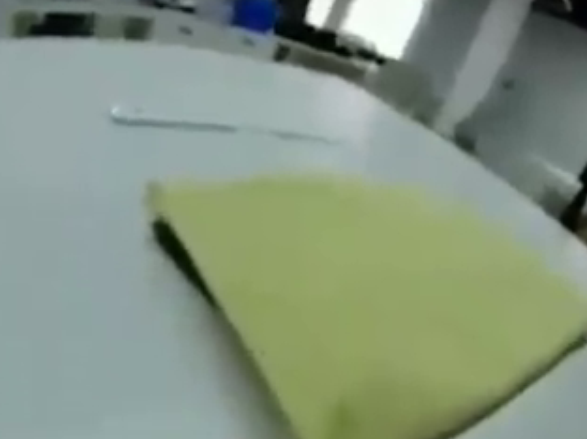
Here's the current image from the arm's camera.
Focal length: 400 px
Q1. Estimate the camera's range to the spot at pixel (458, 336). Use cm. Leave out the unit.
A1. 20.5

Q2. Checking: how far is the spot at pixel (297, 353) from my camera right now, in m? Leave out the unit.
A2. 0.153

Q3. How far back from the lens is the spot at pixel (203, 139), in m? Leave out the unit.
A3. 0.362

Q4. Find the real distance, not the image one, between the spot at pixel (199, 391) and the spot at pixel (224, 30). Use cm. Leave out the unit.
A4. 233.5

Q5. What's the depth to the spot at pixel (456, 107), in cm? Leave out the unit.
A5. 390.8

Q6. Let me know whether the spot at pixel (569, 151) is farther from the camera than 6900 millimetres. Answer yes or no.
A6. no

